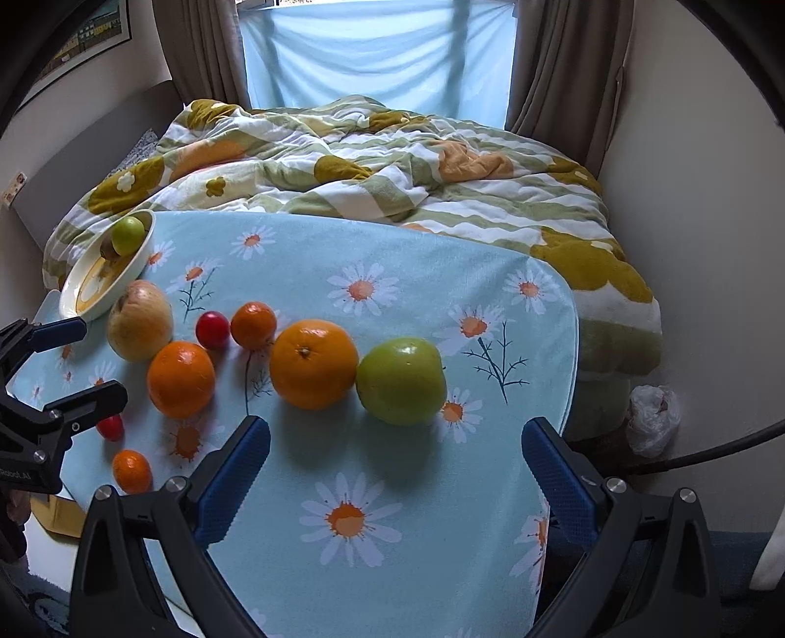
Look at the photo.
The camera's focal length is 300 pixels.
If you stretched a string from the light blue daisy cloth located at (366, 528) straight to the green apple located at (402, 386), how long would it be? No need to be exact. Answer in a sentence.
The light blue daisy cloth located at (366, 528) and the green apple located at (402, 386) are 94 millimeters apart.

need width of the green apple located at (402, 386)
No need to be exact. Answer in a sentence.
From the image, the width of the green apple located at (402, 386) is estimated at 51 millimeters.

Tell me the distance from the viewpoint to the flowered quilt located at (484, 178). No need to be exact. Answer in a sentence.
The flowered quilt located at (484, 178) is at a depth of 691 millimeters.

